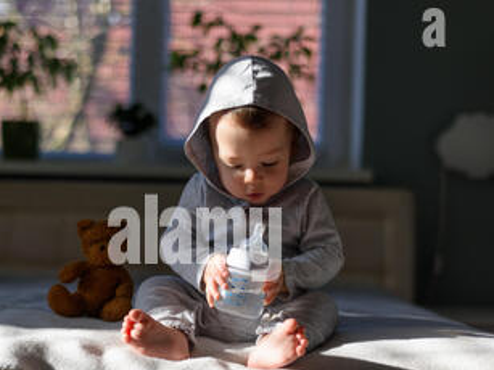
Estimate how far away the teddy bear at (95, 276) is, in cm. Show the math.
Opposite edges: (90, 219), (90, 317)
Real span ≈ 20.6 cm
Span in the image = 317 - 219 = 98 px
Focal length ≈ 800 px
Distance from the camera = focal length * real span / span in the image = 800 * 20.6 / 98 = 168.2 cm
